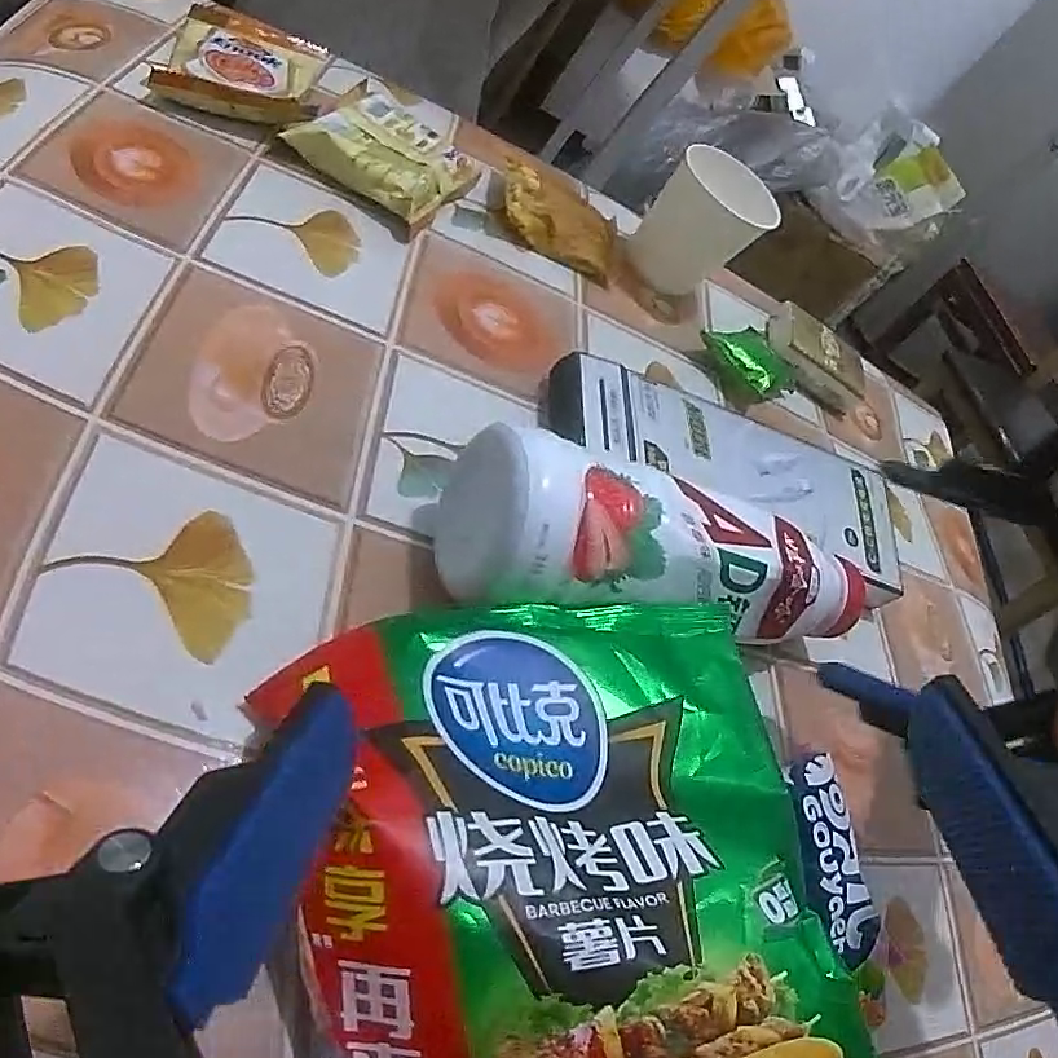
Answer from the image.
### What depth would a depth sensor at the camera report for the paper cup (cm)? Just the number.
46

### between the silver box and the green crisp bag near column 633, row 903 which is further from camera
silver box

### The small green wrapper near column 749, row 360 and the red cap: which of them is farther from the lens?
small green wrapper

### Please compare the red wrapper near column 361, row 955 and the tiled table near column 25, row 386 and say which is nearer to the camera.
red wrapper

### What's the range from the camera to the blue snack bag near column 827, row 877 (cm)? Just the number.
24

